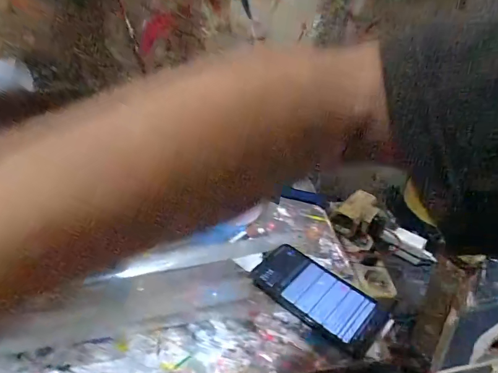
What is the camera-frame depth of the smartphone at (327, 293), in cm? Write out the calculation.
Edges: (262, 259), (377, 335)
Actual span across the view ≈ 16.0 cm
Span in the image = √((377 − 262)² + (335 − 259)²) = 138 px
Focal length ≈ 370 px
Depth = focal length × actual span / span in the image = 370 × 16.0 / 138 = 42.9 cm
